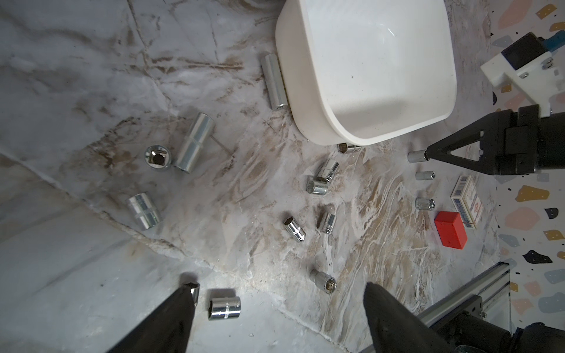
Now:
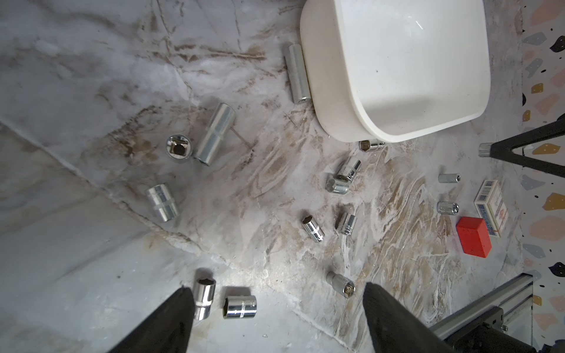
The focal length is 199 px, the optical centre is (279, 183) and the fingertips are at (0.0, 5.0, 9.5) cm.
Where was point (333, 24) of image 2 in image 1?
[302, 36]
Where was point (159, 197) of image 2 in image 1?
[140, 205]
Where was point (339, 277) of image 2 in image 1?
[321, 275]
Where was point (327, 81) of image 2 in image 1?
[301, 89]
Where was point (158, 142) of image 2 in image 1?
[138, 152]
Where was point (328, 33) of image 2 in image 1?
[299, 45]
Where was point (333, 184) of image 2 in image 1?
[313, 186]
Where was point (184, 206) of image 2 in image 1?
[165, 213]
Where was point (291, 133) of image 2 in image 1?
[271, 139]
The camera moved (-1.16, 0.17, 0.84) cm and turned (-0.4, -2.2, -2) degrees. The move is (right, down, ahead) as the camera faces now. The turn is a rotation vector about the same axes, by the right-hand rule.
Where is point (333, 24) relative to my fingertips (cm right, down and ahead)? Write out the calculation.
Match in image 1: (302, 36)
Lens distortion: small
Corrected for the turn = (302, 36) rotated by (0.4, 2.2, 2) degrees = (315, 34)
Disparity in x = 315 − 333 = -18 px
Pixels from centre = 315 − 279 = 36 px
Depth = (focal length × move right − pixels from centre × move ahead) ÷ disparity = (199 × (-1.16) − 36 × 0.84) ÷ (-18) = (-230.84 − 30.24) ÷ (-18) = -261.08 ÷ (-18) = 14.5 cm
Right of the camera ≈ 4.0 cm
Down from the camera ≈ -10.9 cm
Offset = (right, down, depth) − fingertips = (4.0, -10.9, 14.5) − (0.0, 5.0, 9.5) = (4.0, -15.9, 5.0) cm
If I closed now, would that point be between the fingertips? no
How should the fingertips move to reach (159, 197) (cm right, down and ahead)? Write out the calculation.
Match in image 1: (140, 205)
Lens distortion: small
Corrected for the turn = (140, 205) rotated by (0.4, 2.2, 2) degrees = (151, 198)
Disparity in x = 151 − 159 = -8 px, too small to triangulate
Depth by eye ≈ 13.9 cm
Right of the camera = (x − centre x) × depth ÷ focal length = (159 − 279) × 13.9 ÷ 199 = -8.4 cm
Down from the camera = (y − centre y) × depth ÷ focal length = (197 − 183) × 13.9 ÷ 199 = 1.0 cm
Offset = (right, down, depth) − fingertips = (-8.4, 1.0, 13.9) − (0.0, 5.0, 9.5) = (-8.4, -4.0, 4.4) cm
If I closed now, would that point be between the fingertips? no
